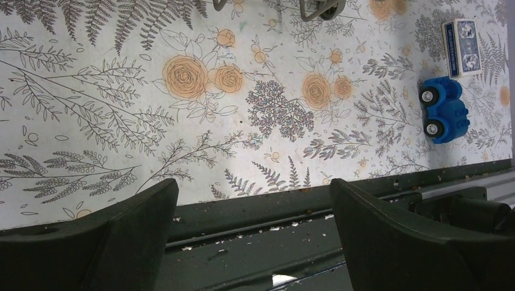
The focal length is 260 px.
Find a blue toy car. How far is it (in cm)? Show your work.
Location: (446, 125)
Opposite edges: (440, 78), (449, 141)
Apparent span = √((449 - 440)² + (141 - 78)²) = 64 px
Physical span ≈ 9.3 cm
Depth = focal length · physical span / apparent span = 260 · 9.3 / 64 = 37.8 cm
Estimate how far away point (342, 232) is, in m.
0.128
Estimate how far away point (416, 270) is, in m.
0.070
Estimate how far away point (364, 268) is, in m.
0.103
